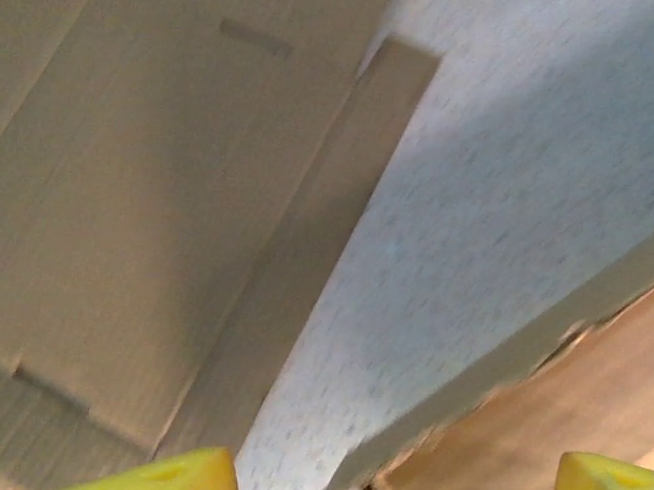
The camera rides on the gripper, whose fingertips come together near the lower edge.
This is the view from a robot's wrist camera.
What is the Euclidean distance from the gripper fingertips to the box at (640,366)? 8.9 centimeters
